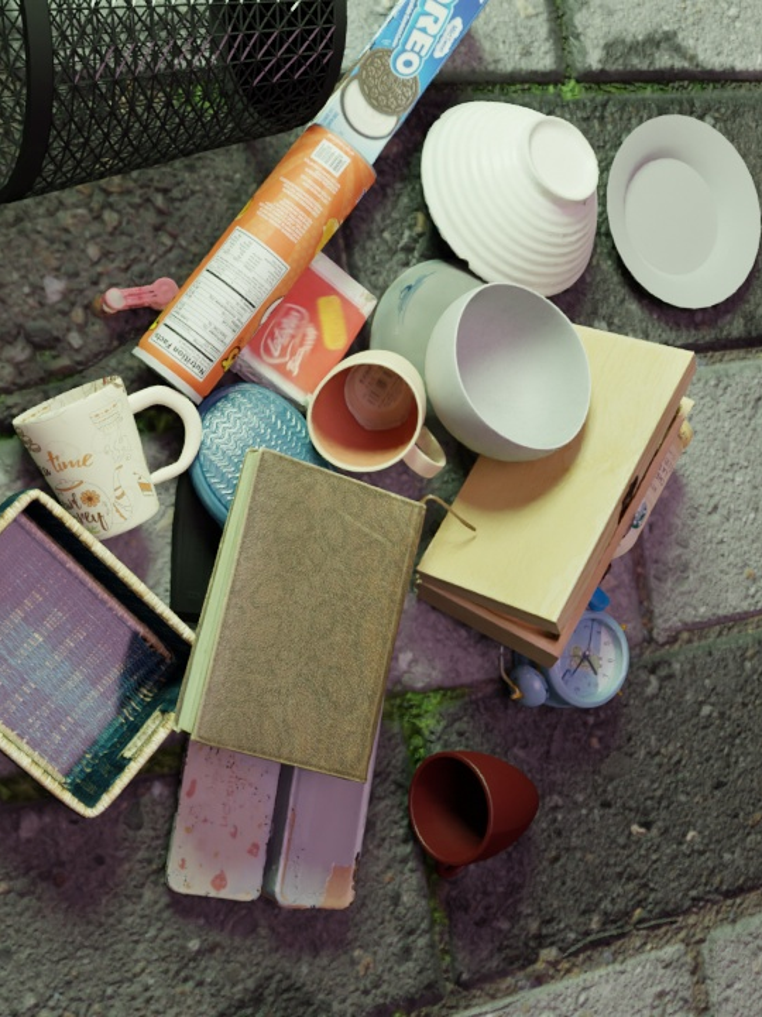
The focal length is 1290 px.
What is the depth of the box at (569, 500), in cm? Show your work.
Edges: (653, 342), (480, 633)
Real span ≈ 26.6 cm
Span in the image = √((653 - 480)² + (633 - 342)²) = 339 px
Depth = focal length · real span / span in the image = 1290 · 26.6 / 339 = 101.2 cm
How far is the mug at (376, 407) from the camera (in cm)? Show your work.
Edges: (306, 414), (426, 414)
Real span ≈ 9.0 cm
Span in the image = 426 - 306 = 120 px
Depth = focal length · real span / span in the image = 1290 · 9.0 / 120 = 96.8 cm
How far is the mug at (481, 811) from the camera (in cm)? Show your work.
Edges: (408, 807), (538, 807)
Real span ≈ 10.4 cm
Span in the image = 538 - 408 = 130 px
Depth = focal length · real span / span in the image = 1290 · 10.4 / 130 = 103.2 cm
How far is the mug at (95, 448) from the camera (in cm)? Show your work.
Edges: (46, 482), (196, 408)
Real span ≈ 11.8 cm
Span in the image = √((196 - 46)² + (482 - 408)²) = 167 px
Depth = focal length · real span / span in the image = 1290 · 11.8 / 167 = 91.1 cm
